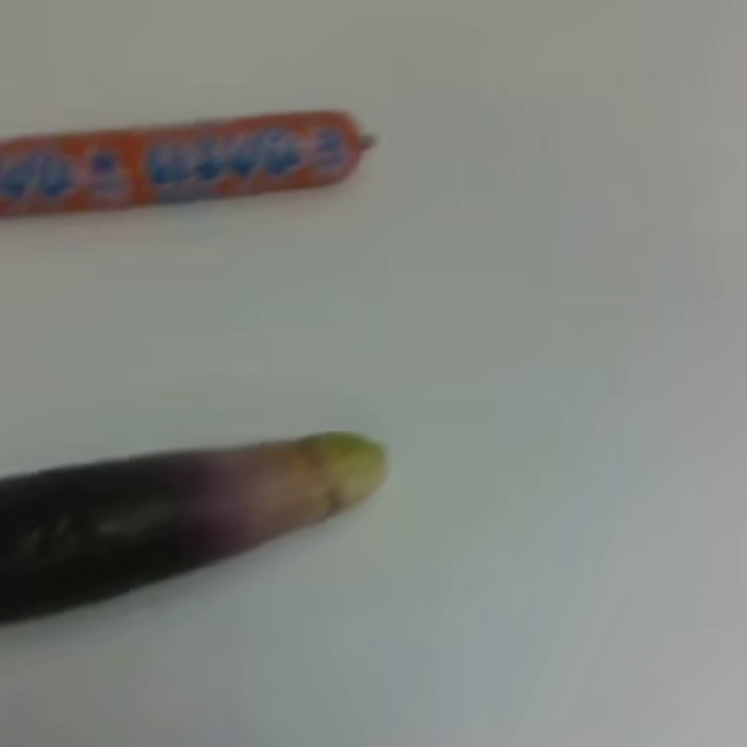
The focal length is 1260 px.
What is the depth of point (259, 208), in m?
0.524
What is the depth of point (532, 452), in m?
0.457
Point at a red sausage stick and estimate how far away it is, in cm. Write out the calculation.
Pixel: (144, 163)
Endpoints: (147, 129), (154, 203)
Apparent span = sqrt((154 - 147)^2 + (203 - 129)^2) = 74 px
Real span: about 2.9 cm
Depth = focal length * real span / apparent span = 1260 * 2.9 / 74 = 49.4 cm
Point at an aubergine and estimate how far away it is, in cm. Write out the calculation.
Pixel: (136, 526)
Endpoints: (136, 459), (159, 582)
Apparent span = sqrt((159 - 136)^2 + (582 - 459)^2) = 125 px
Real span: about 4.1 cm
Depth = focal length * real span / apparent span = 1260 * 4.1 / 125 = 41.3 cm
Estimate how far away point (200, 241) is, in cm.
51.4
